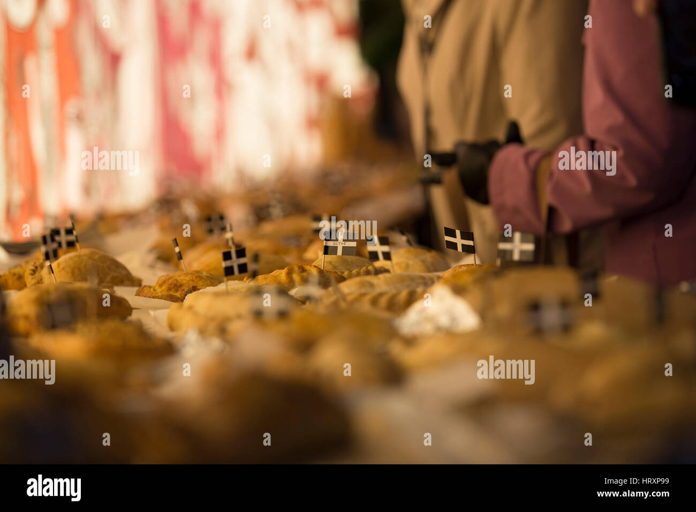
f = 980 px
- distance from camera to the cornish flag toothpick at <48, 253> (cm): 131.2
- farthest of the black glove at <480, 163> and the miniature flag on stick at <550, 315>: black glove
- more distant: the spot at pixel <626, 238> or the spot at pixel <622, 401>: spot at pixel <626, 238>
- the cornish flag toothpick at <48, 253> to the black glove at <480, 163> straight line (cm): 71.3
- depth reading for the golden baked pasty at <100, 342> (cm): 89.3
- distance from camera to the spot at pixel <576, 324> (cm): 87.0
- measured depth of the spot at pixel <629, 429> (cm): 79.6
